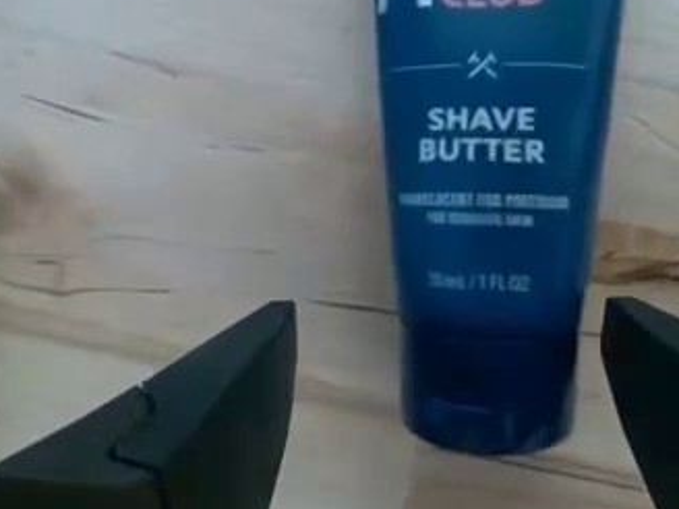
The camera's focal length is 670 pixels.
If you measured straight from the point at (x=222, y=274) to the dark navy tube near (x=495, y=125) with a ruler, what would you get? 6.5cm
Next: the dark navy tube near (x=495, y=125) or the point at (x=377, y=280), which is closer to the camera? The dark navy tube near (x=495, y=125)
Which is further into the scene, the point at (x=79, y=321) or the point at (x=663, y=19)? The point at (x=79, y=321)
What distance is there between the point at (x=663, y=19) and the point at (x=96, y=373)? 13.2cm
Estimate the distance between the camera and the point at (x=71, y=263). 14.4cm
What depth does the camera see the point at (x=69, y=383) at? 15.1cm
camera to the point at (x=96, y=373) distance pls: 14.9cm
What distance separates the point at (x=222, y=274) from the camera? 13.7cm
